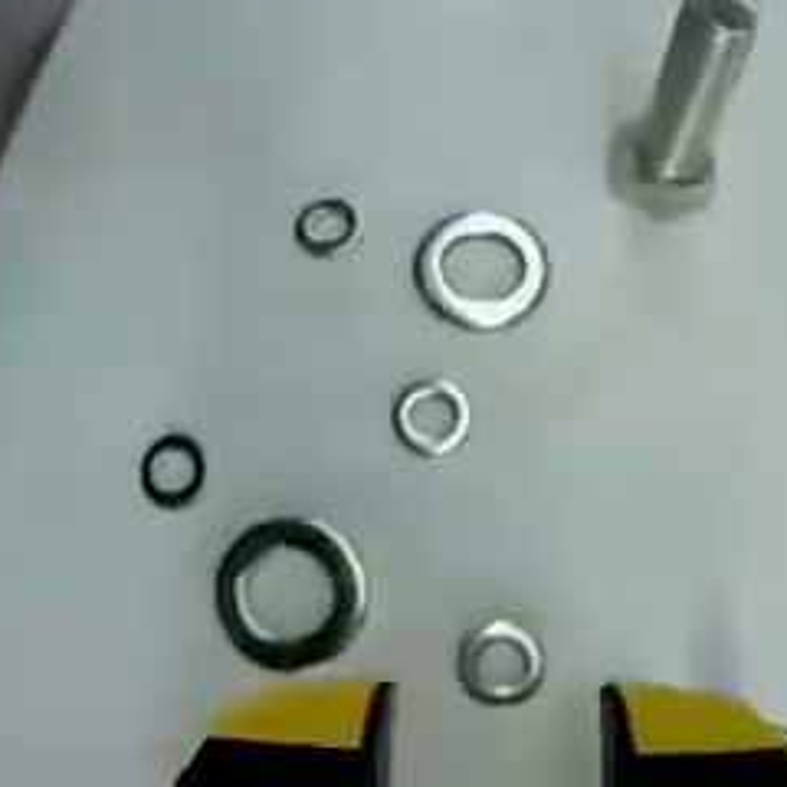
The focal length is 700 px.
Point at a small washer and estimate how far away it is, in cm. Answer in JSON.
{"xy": [483, 316], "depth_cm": 17.8}
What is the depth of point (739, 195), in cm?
19.8
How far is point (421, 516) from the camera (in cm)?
15.9
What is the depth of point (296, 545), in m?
0.154
